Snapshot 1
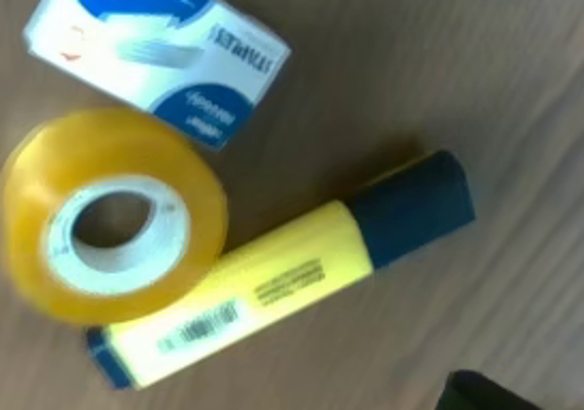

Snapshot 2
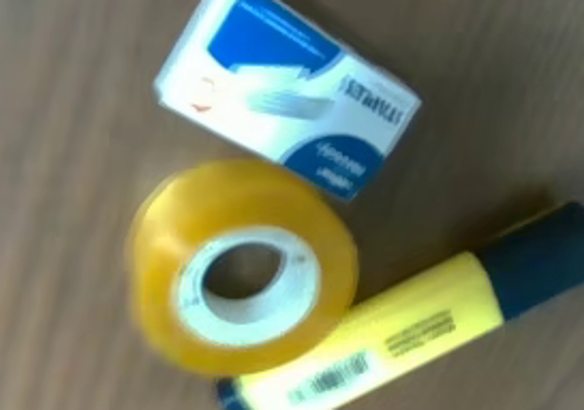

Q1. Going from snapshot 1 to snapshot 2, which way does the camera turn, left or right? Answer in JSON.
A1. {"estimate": "left"}

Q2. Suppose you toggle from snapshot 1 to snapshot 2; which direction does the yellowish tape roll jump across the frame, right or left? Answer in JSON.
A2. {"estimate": "right"}

